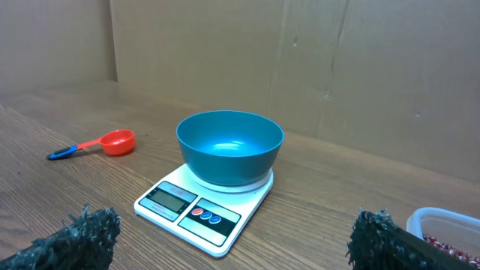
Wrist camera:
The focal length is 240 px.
> If this image were split down the middle into two tiles, which tile would hold the display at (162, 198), right or left?
A. right
B. left
B
> If you guide a person facing the camera toward the display by clock directions, with 12 straight ahead, is it closer to 3 o'clock or 9 o'clock?
A. 9 o'clock
B. 3 o'clock
B
